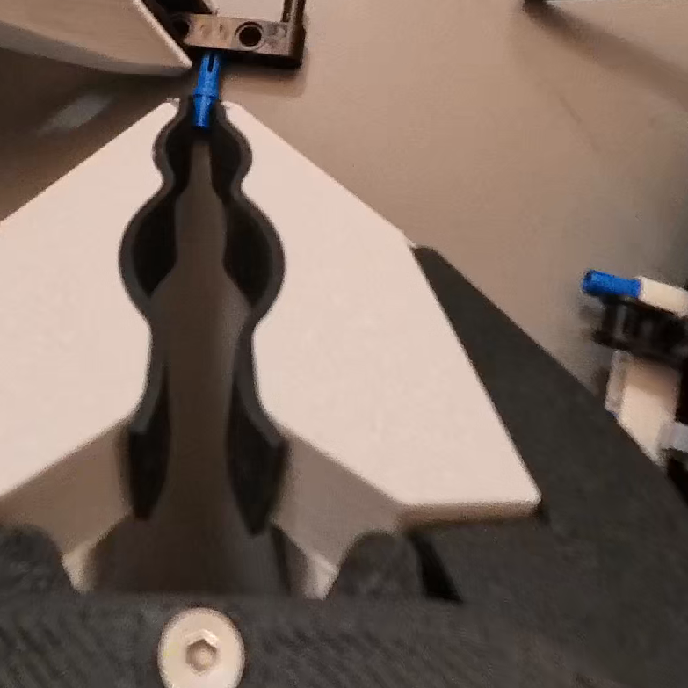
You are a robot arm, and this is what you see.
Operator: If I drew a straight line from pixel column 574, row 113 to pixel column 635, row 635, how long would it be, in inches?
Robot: ~4.4in.
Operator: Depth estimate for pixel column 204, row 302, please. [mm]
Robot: ~146mm.
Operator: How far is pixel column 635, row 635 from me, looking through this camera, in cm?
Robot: ~6.7cm.
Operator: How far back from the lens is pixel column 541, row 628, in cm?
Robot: ~6.6cm.
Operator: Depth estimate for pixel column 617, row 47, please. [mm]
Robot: ~150mm.
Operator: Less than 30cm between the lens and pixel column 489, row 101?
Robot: Yes.
